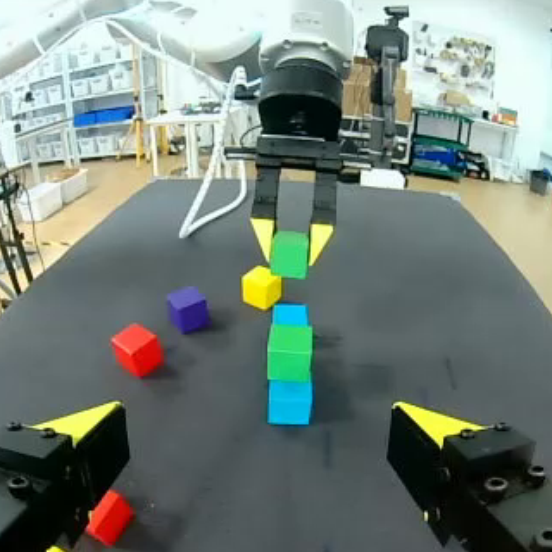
Teleop here, how wide is the green cube near <288, 340> so I can set the jaws?
[A] 2.9 cm
[B] 1.5 cm
Answer:
[A]
Find the depth of the centred yellow cube near <257, 283>.
[A] 52.5 cm
[B] 26.2 cm
[C] 37.1 cm
Answer:
[C]
Depth to the red cube near <140, 354>, please.
[A] 13.1 cm
[B] 8.9 cm
[C] 19.3 cm
[D] 28.5 cm
Answer:
[D]
Give the depth of the green cube near <288, 340> relative to the camera.
[A] 25.0 cm
[B] 6.7 cm
[C] 13.0 cm
Answer:
[A]
